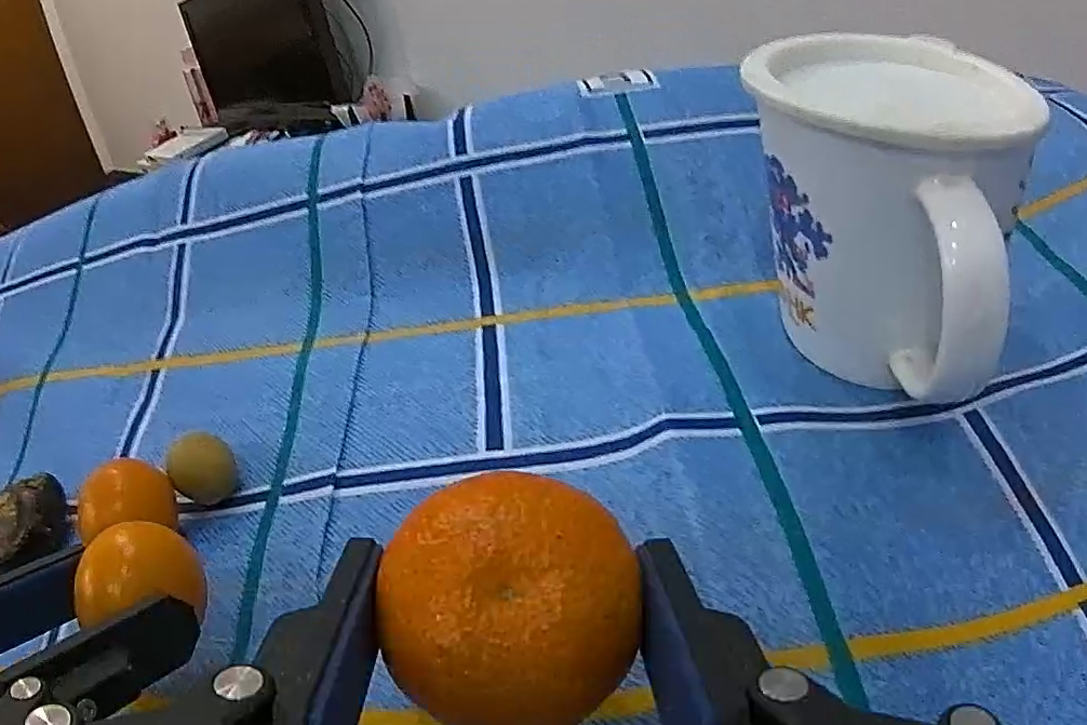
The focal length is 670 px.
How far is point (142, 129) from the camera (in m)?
2.966
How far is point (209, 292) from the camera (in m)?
0.297
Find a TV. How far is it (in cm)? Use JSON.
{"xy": [259, 32], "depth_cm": 163.5}
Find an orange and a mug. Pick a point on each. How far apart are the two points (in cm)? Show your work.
Orange: pixel (511, 578), depth: about 9.9 cm
Mug: pixel (896, 145), depth: about 13.6 cm
Difference across the image: about 13.1 cm
Depth difference = 13.6 - 9.9 = 3.7 cm
Distance = sqrt(difference across the image^2 + depth difference^2) = sqrt(13.1^2 + 3.7^2) = 13.6 cm
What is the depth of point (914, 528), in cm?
15.0
